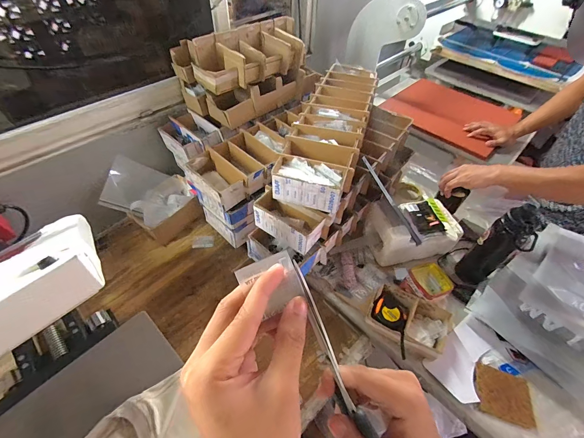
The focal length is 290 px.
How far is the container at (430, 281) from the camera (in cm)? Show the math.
Edge pixels: (400, 284), (454, 284)
True size ≈ 13.9 cm
Size in the image = 454 − 400 = 54 px
Depth = focal length × true size ÷ size in the image = 290 × 13.9 ÷ 54 = 74.6 cm
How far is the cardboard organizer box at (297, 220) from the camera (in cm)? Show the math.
Edge pixels: (253, 203), (321, 237)
True size ≈ 17.6 cm
Size in the image = √((321 − 253)² + (237 − 203)²) = 76 px
Depth = focal length × true size ÷ size in the image = 290 × 17.6 ÷ 76 = 67.2 cm
